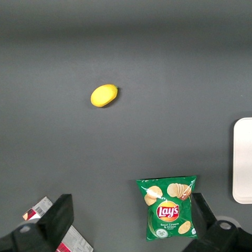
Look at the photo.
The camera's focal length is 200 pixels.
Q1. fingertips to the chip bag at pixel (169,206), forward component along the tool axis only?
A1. 35.5 centimeters in the pointing direction.

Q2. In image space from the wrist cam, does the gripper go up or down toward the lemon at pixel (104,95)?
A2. Up.

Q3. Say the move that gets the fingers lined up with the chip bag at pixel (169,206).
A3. 7.9 centimeters to the right and 22.0 centimeters down in the tool frame.

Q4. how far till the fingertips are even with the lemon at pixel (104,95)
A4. The lemon at pixel (104,95) is 40.7 centimeters ahead.

